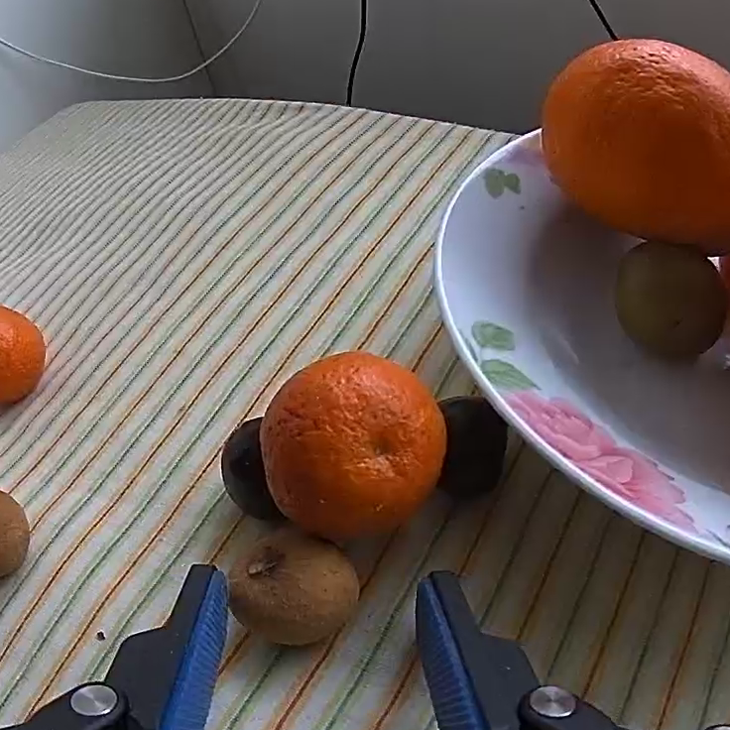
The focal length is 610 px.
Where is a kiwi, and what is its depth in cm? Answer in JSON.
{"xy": [296, 585], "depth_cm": 11.9}
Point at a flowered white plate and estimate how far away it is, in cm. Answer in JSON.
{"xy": [681, 446], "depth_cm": 12.9}
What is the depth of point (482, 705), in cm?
7.7
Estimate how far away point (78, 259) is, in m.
0.250
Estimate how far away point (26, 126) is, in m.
0.393
